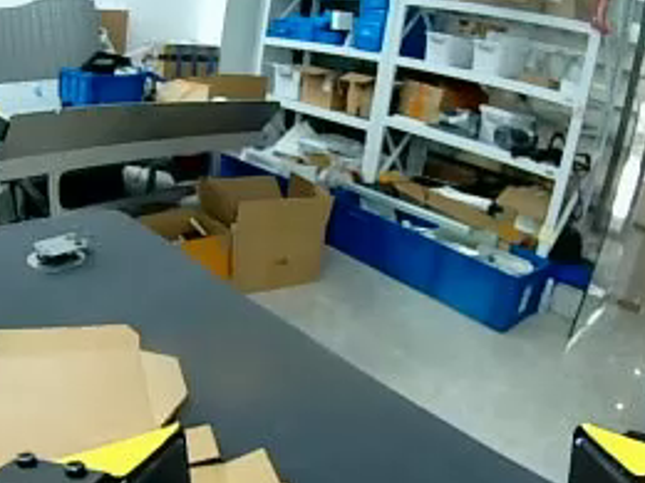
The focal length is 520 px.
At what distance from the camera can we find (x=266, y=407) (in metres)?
0.477

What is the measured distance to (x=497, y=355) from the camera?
6.476 feet

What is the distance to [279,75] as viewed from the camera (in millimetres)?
3578

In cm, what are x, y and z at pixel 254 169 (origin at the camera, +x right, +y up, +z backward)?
(-41.1, 42.8, -309.4)

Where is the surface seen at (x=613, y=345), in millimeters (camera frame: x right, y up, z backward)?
(1340, -483, -2119)

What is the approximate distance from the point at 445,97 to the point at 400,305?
1174 millimetres

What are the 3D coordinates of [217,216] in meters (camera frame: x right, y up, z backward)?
(-0.462, 0.109, -2.257)

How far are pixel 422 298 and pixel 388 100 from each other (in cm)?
119.5

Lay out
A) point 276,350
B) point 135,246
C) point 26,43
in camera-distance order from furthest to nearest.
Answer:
point 26,43, point 135,246, point 276,350

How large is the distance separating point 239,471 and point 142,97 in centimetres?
218.3

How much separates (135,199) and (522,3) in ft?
6.610

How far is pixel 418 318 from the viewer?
2202 millimetres

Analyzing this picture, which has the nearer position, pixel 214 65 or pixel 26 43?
pixel 26 43

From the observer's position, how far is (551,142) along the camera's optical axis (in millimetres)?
2403

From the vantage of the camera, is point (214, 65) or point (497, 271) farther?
point (214, 65)

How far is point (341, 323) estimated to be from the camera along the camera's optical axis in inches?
82.02

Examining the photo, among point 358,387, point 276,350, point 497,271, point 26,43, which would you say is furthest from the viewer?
point 26,43

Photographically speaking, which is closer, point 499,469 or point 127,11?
point 499,469

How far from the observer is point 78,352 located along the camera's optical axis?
1.661 ft

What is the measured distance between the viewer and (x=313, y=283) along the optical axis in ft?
7.830

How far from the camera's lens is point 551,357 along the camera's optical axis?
1988 mm

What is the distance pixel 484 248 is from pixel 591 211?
0.582 m

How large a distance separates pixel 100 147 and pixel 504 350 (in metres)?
1.831
